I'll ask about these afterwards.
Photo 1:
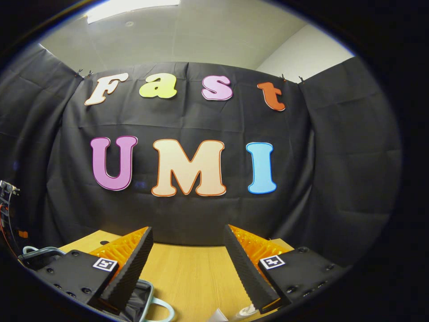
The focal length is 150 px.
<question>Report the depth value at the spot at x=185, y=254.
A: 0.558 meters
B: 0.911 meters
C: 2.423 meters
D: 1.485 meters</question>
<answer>A: 0.558 meters</answer>
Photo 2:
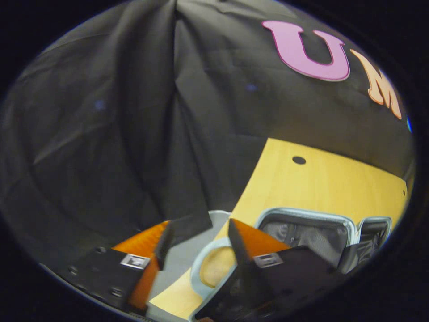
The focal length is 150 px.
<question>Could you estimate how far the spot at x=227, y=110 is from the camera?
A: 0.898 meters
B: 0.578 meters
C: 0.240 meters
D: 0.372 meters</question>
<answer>B: 0.578 meters</answer>
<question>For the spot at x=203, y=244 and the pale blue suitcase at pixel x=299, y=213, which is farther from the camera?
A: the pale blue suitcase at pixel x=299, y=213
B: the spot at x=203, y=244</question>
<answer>B: the spot at x=203, y=244</answer>
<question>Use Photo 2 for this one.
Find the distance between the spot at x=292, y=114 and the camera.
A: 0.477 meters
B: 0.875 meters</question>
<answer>A: 0.477 meters</answer>
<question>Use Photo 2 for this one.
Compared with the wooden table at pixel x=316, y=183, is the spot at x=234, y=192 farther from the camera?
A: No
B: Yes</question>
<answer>B: Yes</answer>
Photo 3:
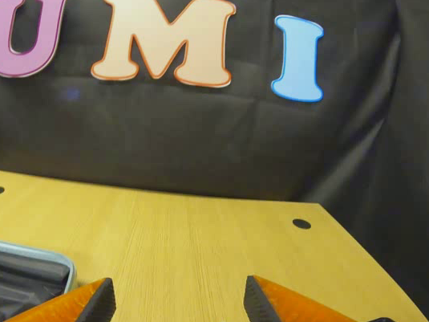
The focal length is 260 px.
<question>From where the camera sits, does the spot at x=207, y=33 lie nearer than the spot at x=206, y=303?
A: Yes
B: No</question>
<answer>B: No</answer>
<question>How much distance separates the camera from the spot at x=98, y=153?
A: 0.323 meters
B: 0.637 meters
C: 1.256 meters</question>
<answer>B: 0.637 meters</answer>
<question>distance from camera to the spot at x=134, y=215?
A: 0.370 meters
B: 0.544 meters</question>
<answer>B: 0.544 meters</answer>
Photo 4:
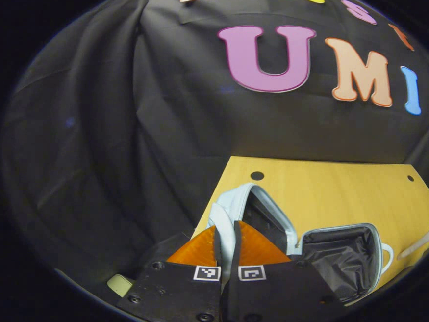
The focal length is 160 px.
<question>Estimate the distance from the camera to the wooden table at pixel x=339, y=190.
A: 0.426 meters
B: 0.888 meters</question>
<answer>A: 0.426 meters</answer>
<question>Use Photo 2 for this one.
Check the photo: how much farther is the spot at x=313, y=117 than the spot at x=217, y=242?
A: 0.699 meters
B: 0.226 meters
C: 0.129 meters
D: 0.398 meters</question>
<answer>B: 0.226 meters</answer>
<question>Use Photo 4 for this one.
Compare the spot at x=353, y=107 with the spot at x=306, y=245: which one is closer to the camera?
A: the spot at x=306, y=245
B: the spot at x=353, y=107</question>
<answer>A: the spot at x=306, y=245</answer>
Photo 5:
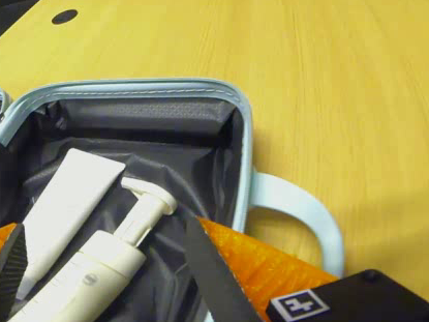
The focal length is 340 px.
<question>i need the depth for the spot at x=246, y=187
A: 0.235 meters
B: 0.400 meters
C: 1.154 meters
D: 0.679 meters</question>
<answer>A: 0.235 meters</answer>
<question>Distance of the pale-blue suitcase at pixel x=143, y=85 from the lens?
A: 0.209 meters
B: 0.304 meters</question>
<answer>B: 0.304 meters</answer>
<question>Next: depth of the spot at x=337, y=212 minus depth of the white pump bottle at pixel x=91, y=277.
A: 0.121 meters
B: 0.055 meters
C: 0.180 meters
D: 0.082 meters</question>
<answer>B: 0.055 meters</answer>
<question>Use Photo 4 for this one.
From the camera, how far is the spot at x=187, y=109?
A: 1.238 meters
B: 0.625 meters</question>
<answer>B: 0.625 meters</answer>
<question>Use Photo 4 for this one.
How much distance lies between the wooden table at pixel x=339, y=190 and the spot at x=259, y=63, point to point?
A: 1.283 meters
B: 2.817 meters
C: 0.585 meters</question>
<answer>C: 0.585 meters</answer>
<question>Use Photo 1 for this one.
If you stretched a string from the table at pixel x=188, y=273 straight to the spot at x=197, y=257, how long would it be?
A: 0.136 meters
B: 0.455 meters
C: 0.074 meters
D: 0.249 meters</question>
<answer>A: 0.136 meters</answer>
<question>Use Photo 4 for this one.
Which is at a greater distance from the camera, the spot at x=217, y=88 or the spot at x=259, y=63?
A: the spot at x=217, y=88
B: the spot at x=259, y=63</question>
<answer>A: the spot at x=217, y=88</answer>
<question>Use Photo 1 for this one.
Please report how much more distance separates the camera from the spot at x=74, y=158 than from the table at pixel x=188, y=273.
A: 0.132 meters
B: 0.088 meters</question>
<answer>A: 0.132 meters</answer>
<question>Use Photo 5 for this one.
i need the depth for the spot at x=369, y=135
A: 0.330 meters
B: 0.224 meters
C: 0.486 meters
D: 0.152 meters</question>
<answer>A: 0.330 meters</answer>
